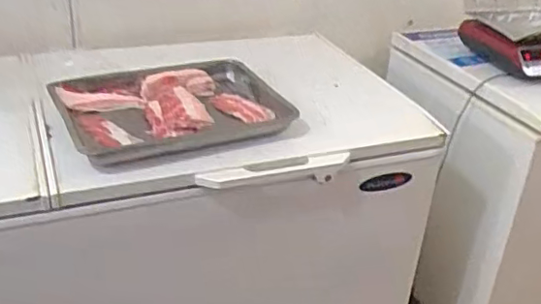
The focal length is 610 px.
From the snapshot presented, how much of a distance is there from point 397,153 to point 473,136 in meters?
0.429

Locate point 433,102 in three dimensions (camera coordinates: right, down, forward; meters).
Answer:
(0.441, -0.135, 1.640)

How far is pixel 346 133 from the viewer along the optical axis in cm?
128.9

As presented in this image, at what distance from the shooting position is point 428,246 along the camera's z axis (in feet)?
5.929

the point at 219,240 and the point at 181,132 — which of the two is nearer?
the point at 181,132

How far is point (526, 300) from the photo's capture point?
72.88 inches

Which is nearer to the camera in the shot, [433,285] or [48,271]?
[48,271]

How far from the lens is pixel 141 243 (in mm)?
1181

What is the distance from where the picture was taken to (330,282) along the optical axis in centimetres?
144.4

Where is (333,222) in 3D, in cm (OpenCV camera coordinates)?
(13.7, 15.4, 133.7)

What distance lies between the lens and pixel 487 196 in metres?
1.668

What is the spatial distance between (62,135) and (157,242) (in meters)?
0.274

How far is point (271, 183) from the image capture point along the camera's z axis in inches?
46.55

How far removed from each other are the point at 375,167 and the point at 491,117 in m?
0.471

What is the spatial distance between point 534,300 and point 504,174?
1.640 feet

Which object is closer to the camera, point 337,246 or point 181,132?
point 181,132

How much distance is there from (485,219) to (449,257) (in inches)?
6.80

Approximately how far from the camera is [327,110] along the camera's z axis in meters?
1.461

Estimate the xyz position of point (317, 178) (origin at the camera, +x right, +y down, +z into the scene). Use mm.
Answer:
(93, 53, 1204)

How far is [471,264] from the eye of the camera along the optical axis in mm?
1752

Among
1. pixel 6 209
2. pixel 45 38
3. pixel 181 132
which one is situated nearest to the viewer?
pixel 6 209

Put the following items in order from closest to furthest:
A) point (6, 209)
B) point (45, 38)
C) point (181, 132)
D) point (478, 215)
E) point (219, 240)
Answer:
point (6, 209) → point (181, 132) → point (219, 240) → point (45, 38) → point (478, 215)

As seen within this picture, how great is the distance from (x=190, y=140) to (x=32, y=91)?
411 millimetres
